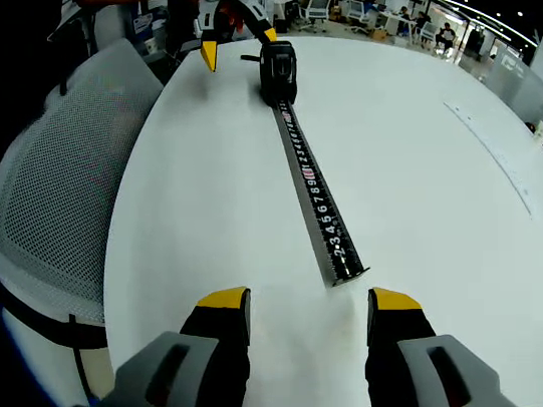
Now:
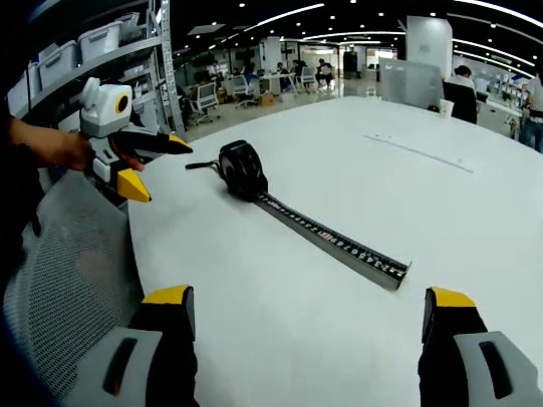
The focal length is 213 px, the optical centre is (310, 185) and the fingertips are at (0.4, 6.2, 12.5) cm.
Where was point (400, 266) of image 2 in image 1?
[355, 262]
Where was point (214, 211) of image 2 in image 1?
[233, 102]
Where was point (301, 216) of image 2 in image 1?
[303, 139]
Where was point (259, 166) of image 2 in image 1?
[292, 73]
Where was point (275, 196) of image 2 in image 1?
[295, 110]
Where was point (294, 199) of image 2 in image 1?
[312, 124]
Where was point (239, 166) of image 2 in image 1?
[269, 65]
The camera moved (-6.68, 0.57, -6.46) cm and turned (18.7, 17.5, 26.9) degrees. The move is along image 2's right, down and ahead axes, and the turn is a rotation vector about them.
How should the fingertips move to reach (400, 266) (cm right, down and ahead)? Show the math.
In image 1: (355, 262)
Lens distortion: too large to triangulate
Estimated depth ≈ 19.3 cm
Right of the camera ≈ 9.2 cm
Down from the camera ≈ 8.3 cm
From the fingertips = (right, down, depth) - fingertips = (9.2, 8.3, 19.3) - (0.4, 6.2, 12.5) = (8.8, 2.1, 6.8) cm
Is that point where the fingertips would close? no
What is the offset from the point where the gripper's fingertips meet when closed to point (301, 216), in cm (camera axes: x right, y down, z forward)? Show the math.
In image 1: (303, 139)
Lens distortion: small
With the camera's turn undone = (303, 139) rotated by (-18.7, -17.5, -26.9) degrees = (232, 231)
Disparity in x = 232 - 301 = -69 px
Pixels from centre = 232 - 310 = -78 px
Depth = (focal length · move right - pixels from centre · move ahead) / disparity = (213 · (-6.68) - (-78) · (-6.46)) / (-69) = (-1422.84 - 503.88) / (-69) = -1926.72 / (-69) = 27.9 cm
Right of the camera = (x - centre x) · depth / focal length = (301 - 310) · 27.9 / 213 = -1.2 cm
Down from the camera = (y - centre y) · depth / focal length = (216 - 185) · 27.9 / 213 = 4.1 cm
From the fingertips = (right, down, depth) - fingertips = (-1.2, 4.1, 27.9) - (0.4, 6.2, 12.5) = (-1.6, -2.1, 15.4) cm
Is that point where the fingertips would close? no
